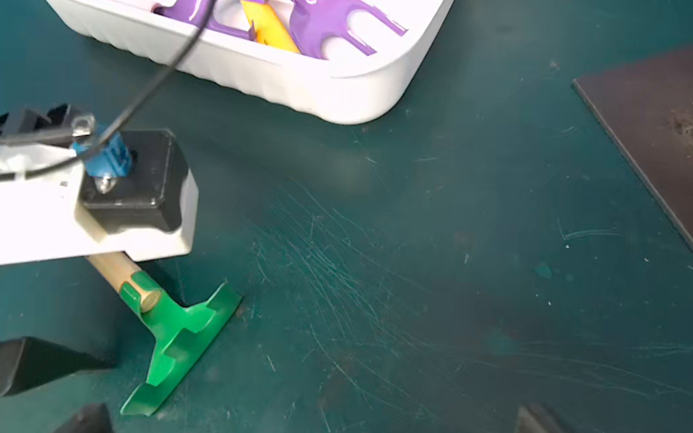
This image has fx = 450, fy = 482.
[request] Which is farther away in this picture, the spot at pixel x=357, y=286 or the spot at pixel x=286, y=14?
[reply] spot at pixel x=286, y=14
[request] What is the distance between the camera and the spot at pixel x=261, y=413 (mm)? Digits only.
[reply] 239
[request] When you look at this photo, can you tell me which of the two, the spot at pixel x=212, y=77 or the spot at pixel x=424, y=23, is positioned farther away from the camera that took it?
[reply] spot at pixel x=212, y=77
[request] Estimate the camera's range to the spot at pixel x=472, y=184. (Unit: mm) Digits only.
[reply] 298
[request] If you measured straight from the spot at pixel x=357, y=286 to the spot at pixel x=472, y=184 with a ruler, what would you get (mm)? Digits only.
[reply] 98
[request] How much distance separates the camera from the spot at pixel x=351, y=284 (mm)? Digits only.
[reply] 270
